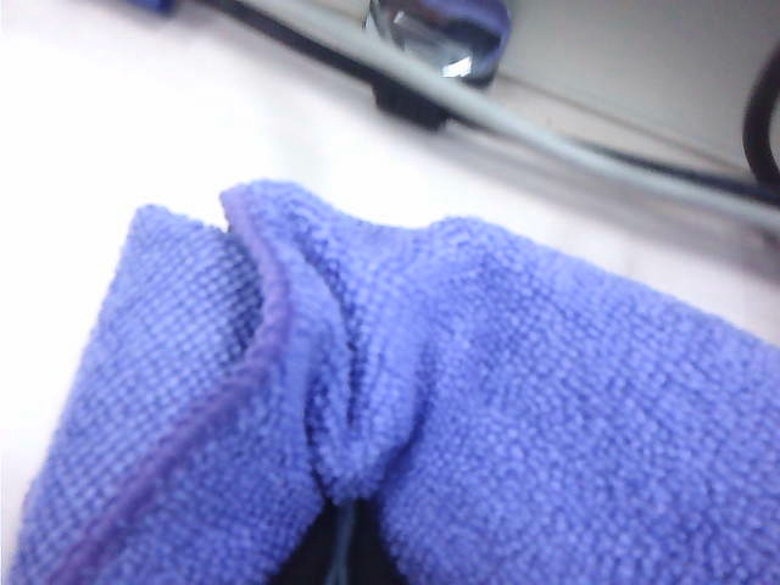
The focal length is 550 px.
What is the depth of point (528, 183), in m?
0.146
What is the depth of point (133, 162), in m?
0.123
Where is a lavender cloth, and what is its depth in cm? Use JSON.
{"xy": [542, 421], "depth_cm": 8.0}
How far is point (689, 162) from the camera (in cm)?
16.0
